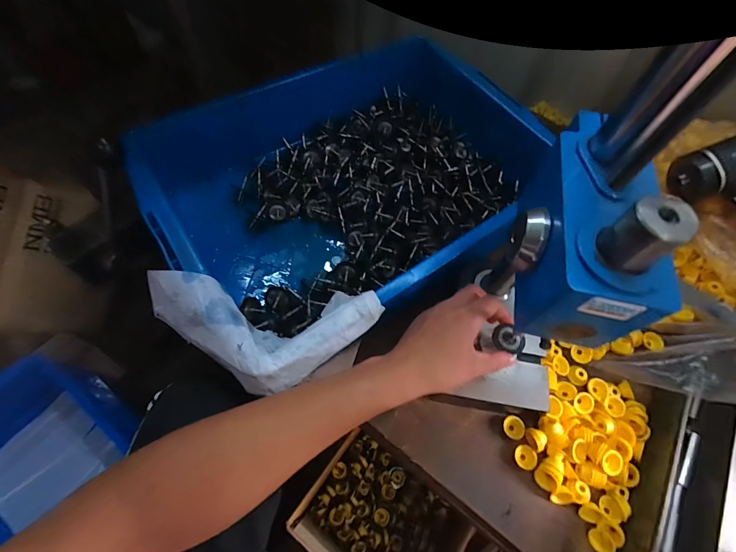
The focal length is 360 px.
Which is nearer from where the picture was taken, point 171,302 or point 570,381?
point 171,302

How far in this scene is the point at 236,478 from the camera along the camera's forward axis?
25.8 centimetres

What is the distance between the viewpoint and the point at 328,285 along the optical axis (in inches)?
18.36

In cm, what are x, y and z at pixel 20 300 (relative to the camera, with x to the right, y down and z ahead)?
(-64.7, 4.6, 66.6)

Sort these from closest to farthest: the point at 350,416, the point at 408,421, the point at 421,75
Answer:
the point at 350,416 → the point at 408,421 → the point at 421,75

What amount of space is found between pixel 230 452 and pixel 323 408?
0.239ft

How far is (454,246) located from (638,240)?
8.27 inches

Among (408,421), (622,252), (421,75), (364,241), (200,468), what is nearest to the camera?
(622,252)

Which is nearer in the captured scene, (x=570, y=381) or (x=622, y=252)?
(x=622, y=252)

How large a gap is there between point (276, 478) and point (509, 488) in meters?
0.267

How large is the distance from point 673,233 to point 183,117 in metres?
0.498

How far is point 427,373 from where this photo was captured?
12.30 inches

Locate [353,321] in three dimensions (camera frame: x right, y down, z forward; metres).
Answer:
(-0.014, 0.044, 0.342)

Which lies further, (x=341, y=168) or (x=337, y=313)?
(x=341, y=168)

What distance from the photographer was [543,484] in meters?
0.395

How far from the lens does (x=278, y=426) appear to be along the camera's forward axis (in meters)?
0.272

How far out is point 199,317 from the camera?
0.333 m

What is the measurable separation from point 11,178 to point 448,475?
0.763m

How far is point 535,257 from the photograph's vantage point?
0.251 m

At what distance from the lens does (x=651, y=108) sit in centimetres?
21.1

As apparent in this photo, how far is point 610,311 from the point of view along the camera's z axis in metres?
0.215

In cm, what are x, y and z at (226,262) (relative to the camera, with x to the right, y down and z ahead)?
(-19.1, -1.8, 48.4)

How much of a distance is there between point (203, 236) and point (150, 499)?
32.6 centimetres
